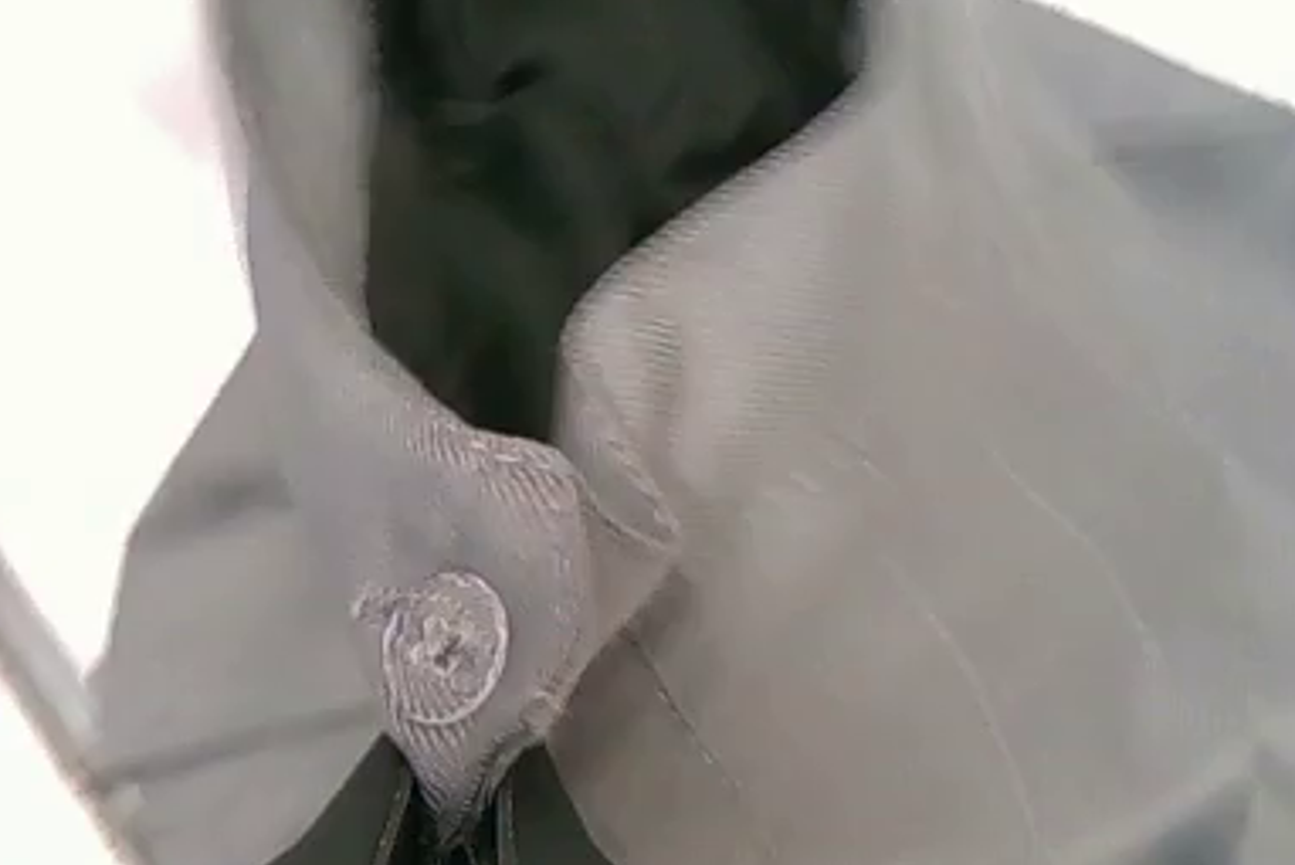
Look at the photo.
the clothing is the destination; in depth from the camera, the button goes farther
For horizontal centring in the image, the clothing has to move to the left.
The horizontal direction the clothing must move in the image to reach the button is left.
